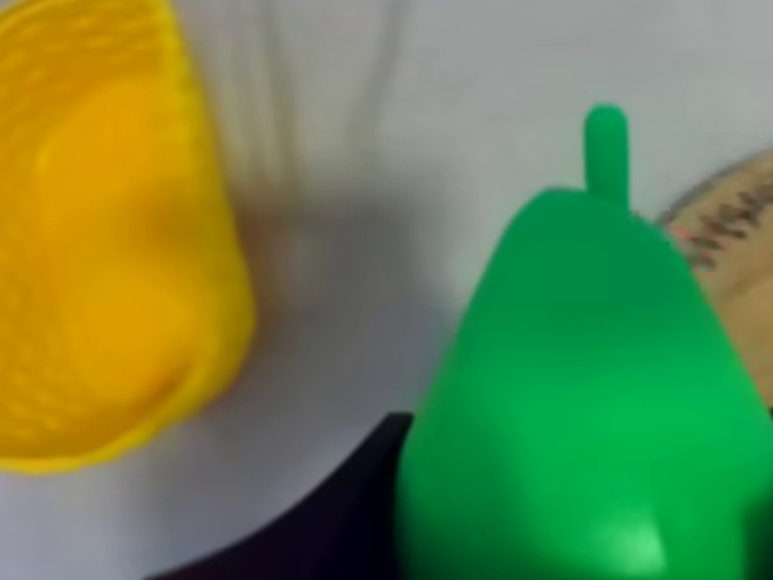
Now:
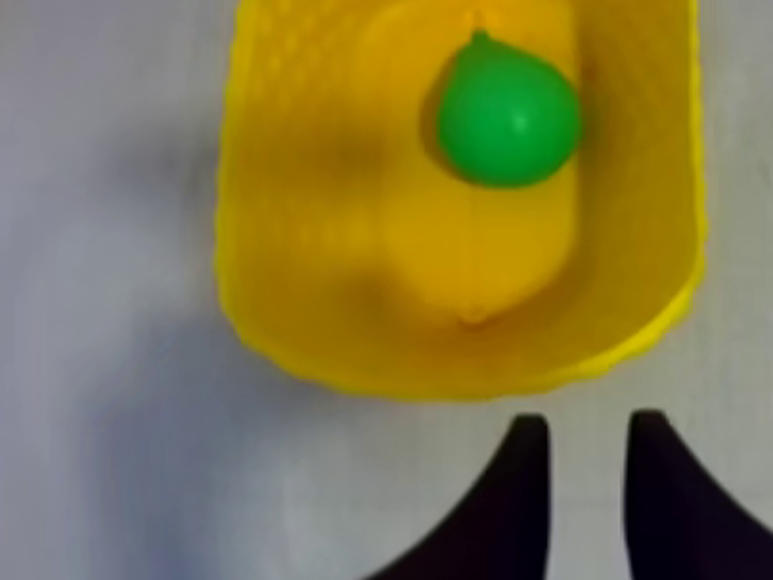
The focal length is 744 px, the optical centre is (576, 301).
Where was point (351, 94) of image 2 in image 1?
[32, 237]
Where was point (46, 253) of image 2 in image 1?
out of view
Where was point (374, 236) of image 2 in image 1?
[79, 348]
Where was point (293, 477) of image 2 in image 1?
[100, 559]
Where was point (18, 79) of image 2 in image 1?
out of view
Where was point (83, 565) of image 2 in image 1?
out of view
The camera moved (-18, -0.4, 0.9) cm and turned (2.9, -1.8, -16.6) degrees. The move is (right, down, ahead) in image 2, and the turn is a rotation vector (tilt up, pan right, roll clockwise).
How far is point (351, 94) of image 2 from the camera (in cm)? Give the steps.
In image 1: (32, 237)
Lens distortion: too large to triangulate
Estimated depth ~ 36.4 cm
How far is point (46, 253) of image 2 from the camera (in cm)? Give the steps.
In image 1: out of view, so can't triangulate
Estimated depth ~ 38.6 cm
